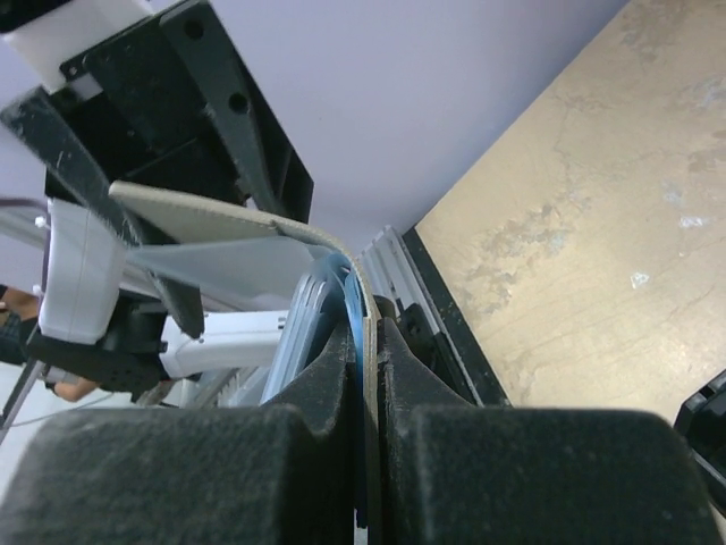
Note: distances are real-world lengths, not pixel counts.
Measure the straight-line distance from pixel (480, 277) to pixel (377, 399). Around 0.528 m
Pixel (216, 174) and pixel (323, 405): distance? Around 0.181 m
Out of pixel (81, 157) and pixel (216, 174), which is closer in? Pixel (81, 157)
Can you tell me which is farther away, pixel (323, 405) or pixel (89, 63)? Pixel (89, 63)
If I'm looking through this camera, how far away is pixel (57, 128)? Around 0.185 m
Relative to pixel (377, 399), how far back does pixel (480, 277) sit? Around 0.507 m
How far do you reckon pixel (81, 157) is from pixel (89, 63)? Around 0.039 m
